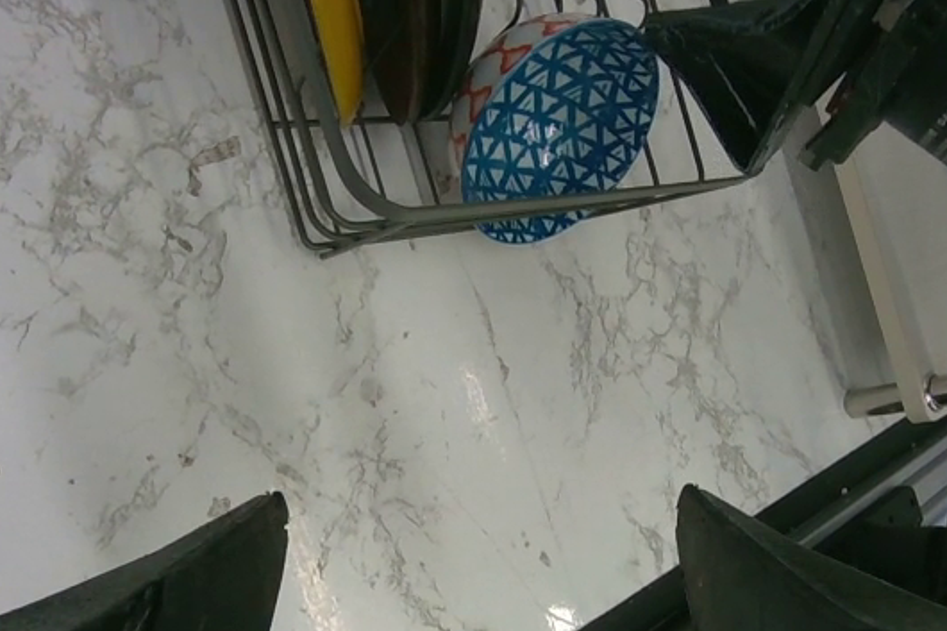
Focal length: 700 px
- lateral correction for the brown plate near 399,13: left
- lateral correction for the rack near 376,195: left
- lateral correction for the yellow plate near 336,29: left
- the yellow plate near 336,29 distance to camera: 0.272 m
- the brown plate near 399,13 forward separation from the fingertips along the approach axis: 0.218 m
- TCP advance needed to reach the rack: 0.140 m
